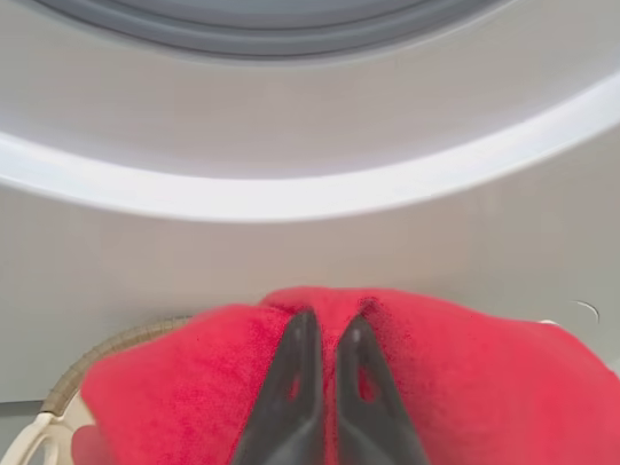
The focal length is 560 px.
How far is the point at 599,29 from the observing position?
0.21 metres

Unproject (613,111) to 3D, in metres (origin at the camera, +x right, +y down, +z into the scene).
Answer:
(0.124, -0.049, 0.226)

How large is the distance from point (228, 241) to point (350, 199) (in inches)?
2.31

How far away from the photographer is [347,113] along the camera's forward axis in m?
0.23

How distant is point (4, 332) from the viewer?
29.9 centimetres

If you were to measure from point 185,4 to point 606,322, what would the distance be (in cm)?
32.4

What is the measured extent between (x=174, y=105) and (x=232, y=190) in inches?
1.78

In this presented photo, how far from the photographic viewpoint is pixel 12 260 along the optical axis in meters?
0.26

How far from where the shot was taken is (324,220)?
0.25m

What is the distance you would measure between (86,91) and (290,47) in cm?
7.9

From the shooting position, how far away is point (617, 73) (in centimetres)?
22.4

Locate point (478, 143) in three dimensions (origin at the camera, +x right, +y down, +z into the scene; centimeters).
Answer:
(7.4, -3.8, 24.5)

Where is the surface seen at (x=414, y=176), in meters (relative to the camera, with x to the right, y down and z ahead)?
(0.047, -0.024, 0.250)

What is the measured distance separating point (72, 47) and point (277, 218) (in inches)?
4.14

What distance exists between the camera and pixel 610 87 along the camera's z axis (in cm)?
22.6

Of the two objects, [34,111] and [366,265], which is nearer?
[34,111]

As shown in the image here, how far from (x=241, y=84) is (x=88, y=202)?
79mm

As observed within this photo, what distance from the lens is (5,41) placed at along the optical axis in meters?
0.20

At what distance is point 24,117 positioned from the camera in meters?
0.22

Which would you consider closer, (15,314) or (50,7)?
(50,7)
